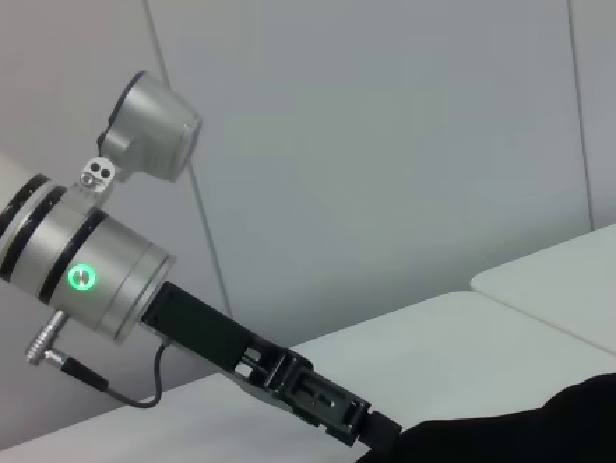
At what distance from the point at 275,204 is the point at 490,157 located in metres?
0.223

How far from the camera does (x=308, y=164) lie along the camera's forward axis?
783 millimetres

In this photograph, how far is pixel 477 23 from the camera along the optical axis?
799mm

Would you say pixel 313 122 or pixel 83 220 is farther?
pixel 313 122

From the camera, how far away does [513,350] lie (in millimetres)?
641

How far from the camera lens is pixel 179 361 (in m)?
0.786

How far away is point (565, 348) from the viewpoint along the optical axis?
0.623 m

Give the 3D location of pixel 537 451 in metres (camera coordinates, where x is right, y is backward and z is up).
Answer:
(0.137, -0.498, -0.131)

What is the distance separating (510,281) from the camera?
773 mm

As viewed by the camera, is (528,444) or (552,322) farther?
(552,322)

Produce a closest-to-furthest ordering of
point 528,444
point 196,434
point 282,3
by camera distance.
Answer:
point 528,444
point 196,434
point 282,3

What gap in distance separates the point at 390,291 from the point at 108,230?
45.2 cm

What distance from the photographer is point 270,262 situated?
79.3cm

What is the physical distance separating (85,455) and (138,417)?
54mm

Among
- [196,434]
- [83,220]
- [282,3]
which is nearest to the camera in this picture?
[83,220]

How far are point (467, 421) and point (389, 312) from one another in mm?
293

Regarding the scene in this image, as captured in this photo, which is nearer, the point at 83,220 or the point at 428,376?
the point at 83,220

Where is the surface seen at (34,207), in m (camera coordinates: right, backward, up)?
(-0.128, -0.410, 0.011)

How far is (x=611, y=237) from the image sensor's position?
2.707 feet

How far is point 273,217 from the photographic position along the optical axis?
78.5 centimetres

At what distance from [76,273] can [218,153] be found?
1.172 ft

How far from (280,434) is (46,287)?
0.798 feet

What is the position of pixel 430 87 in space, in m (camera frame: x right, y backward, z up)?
(0.117, -0.800, 0.137)
